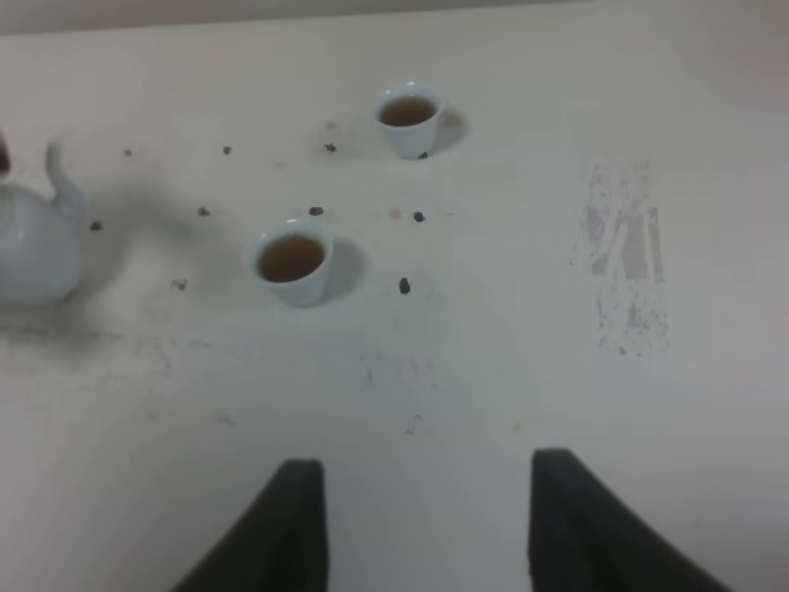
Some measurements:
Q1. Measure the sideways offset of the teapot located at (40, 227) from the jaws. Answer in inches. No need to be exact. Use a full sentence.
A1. The side-to-side move that centers the gripper on the teapot located at (40, 227) is 9 inches to the left.

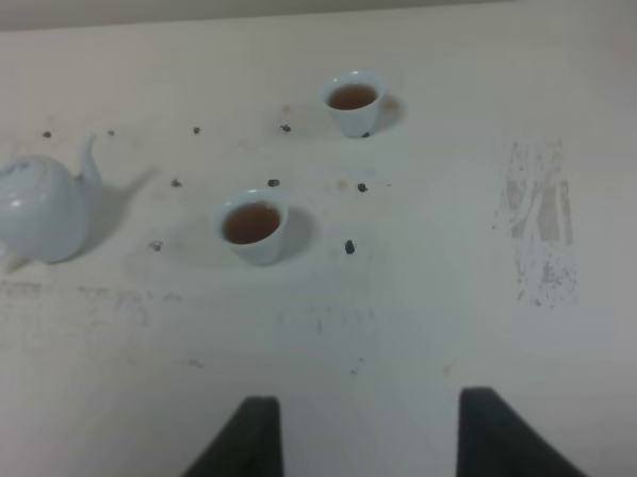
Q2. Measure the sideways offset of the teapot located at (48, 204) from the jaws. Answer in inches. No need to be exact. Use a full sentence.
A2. The side-to-side move that centers the gripper on the teapot located at (48, 204) is 9 inches to the left.

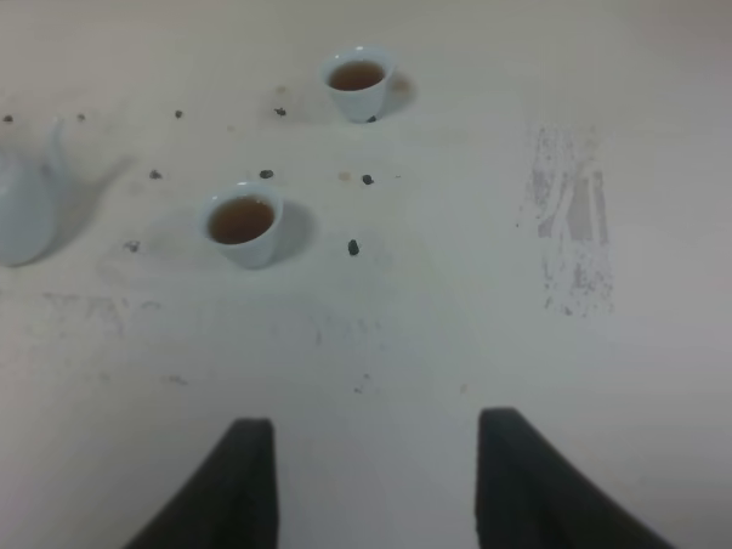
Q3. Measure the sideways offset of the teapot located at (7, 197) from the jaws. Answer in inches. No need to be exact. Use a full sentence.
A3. The side-to-side move that centers the gripper on the teapot located at (7, 197) is 9 inches to the left.

